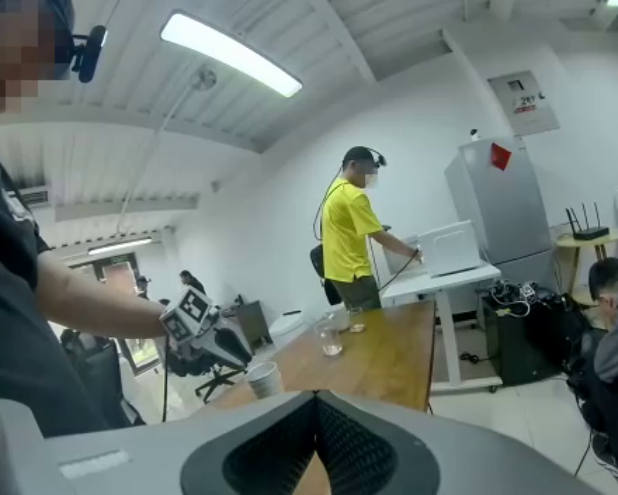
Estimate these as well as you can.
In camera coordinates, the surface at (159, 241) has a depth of 4.59 metres.
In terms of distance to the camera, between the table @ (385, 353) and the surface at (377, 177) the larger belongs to the surface at (377, 177).
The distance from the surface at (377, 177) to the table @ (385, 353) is 1.96 metres.
